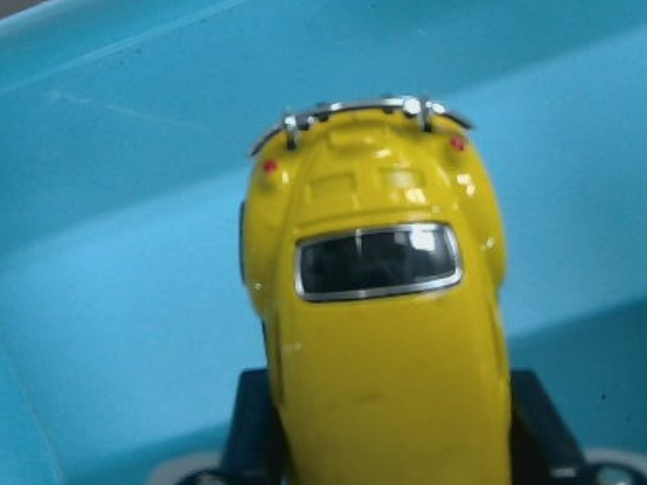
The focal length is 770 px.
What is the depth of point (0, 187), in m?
0.30
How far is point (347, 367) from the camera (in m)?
0.12
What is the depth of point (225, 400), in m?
0.31
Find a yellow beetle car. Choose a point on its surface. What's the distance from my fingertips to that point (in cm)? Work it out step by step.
Where the fingertips would meet: pixel (388, 413), depth ~ 16.0 cm
Yellow beetle car: pixel (373, 236), depth ~ 12.3 cm
Forward = object depth - fingertip depth = 12.3 - 16.0 = -3.7 cm
Right of the fingertips ~ -0.5 cm
Down from the fingertips ~ -4.2 cm
Distance = sqrt(forward**2 + right**2 + down**2) = sqrt((-3.7)**2 + (-0.5)**2 + (-4.2)**2) = 5.6 cm
